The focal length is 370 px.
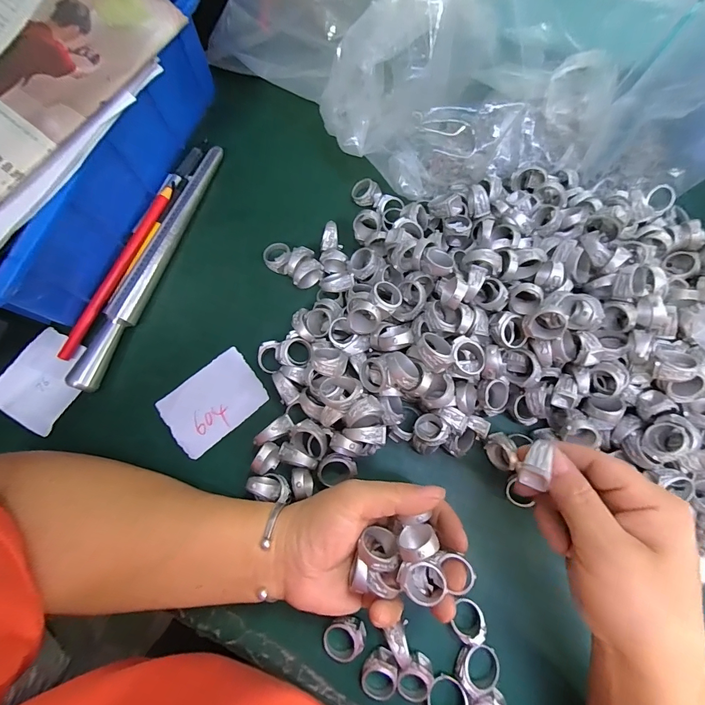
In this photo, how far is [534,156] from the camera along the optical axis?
0.33 m

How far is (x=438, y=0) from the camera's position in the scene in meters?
0.22

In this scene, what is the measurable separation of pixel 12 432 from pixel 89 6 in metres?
0.37

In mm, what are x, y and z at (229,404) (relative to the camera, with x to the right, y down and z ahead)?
(-98, 42, 294)

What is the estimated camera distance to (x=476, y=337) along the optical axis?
271 mm

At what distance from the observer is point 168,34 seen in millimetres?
247

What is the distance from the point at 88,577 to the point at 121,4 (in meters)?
0.35

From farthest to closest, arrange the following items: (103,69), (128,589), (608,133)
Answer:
(608,133), (103,69), (128,589)

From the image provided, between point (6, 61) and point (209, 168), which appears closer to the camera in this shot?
point (6, 61)

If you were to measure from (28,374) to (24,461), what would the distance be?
0.341 feet

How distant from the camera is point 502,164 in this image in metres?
0.32

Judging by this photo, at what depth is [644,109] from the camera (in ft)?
0.92

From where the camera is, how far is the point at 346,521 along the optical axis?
8.36 inches

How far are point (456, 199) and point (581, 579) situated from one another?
268mm

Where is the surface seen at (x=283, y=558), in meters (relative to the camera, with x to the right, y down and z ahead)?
(-0.042, 0.125, 0.221)

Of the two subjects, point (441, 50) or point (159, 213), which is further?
point (159, 213)

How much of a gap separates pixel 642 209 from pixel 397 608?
0.35m

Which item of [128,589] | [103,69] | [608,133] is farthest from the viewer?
[608,133]

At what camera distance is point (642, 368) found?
0.26 m

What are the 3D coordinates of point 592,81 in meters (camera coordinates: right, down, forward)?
(0.194, -0.219, 0.297)

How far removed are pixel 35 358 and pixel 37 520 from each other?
0.15 meters
